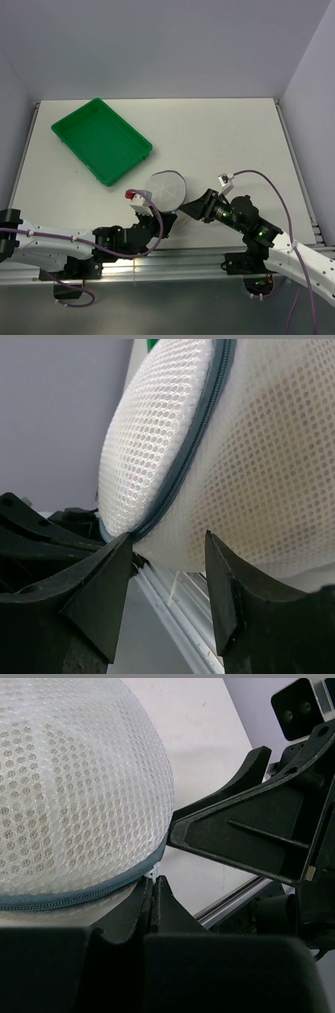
Which one is closer to the lens, pixel (x=271, y=439) or pixel (x=174, y=564), in this image? Answer: pixel (x=271, y=439)
how about pixel (x=116, y=441), is it farther than 9.7 cm from the camera Answer: yes
How much distance lies between the bra seen at (x=297, y=478) and pixel (x=116, y=441), point to point, in centimeters? Answer: approx. 11.0 cm
